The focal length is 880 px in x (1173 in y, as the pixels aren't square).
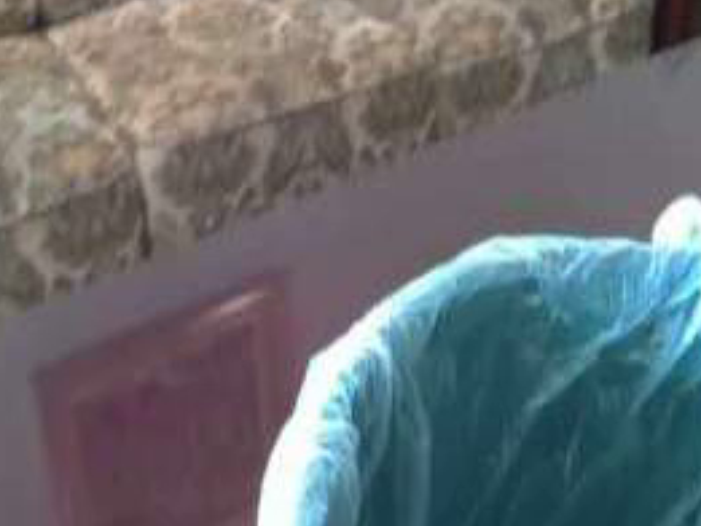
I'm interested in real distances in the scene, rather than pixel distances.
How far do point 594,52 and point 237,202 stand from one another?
77.5 centimetres

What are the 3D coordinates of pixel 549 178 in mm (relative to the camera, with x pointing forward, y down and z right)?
(1117, -77, 240)

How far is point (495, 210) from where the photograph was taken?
1.06 metres

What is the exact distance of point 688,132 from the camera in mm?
1208

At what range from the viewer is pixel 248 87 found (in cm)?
146.9

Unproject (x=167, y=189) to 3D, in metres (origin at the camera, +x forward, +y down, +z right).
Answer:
(1.388, -0.089, -0.295)

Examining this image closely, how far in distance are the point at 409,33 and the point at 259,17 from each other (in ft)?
0.94

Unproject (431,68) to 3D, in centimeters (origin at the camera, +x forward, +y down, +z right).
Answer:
(160.5, -25.9, 13.8)

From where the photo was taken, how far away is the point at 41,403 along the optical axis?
814mm

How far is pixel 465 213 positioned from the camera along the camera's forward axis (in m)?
1.06

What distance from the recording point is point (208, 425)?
78.5cm

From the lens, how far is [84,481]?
731mm

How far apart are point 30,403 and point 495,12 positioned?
1162 mm

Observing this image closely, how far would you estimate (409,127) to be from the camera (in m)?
1.59

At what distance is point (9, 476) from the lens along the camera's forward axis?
0.74m
